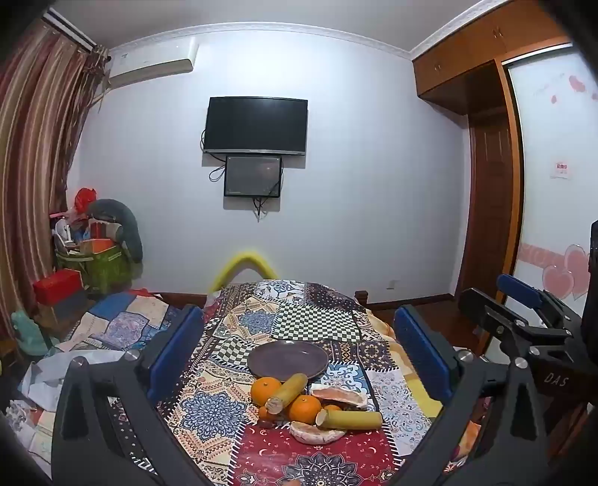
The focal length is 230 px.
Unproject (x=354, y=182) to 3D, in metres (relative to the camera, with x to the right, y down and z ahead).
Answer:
(0.419, -0.447, 1.702)

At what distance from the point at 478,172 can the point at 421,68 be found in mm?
1136

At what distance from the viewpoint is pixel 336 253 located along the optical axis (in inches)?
70.56

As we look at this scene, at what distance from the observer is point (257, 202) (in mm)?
1619

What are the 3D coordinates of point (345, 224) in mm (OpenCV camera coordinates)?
(357, -128, 1756)

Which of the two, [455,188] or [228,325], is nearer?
[228,325]

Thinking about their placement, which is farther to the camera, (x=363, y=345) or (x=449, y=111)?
(x=449, y=111)

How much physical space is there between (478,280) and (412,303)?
731 millimetres

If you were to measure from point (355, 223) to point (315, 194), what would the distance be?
0.394 metres

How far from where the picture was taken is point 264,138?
1468mm

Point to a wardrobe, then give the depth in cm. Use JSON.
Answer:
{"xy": [493, 187], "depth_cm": 149.7}

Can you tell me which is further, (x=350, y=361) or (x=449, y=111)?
(x=449, y=111)

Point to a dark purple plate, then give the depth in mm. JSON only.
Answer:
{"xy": [288, 358], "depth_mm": 522}

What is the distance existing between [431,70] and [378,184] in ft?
3.958

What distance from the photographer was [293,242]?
5.639ft

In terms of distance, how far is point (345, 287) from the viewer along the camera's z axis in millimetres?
1871

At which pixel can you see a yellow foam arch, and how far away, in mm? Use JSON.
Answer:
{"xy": [245, 267], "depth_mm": 1676}

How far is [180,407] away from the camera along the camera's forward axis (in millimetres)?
291

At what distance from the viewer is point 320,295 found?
89.2 centimetres

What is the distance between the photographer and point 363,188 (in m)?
1.724

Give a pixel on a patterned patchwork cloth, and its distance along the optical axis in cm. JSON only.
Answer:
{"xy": [318, 322], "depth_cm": 72.4}
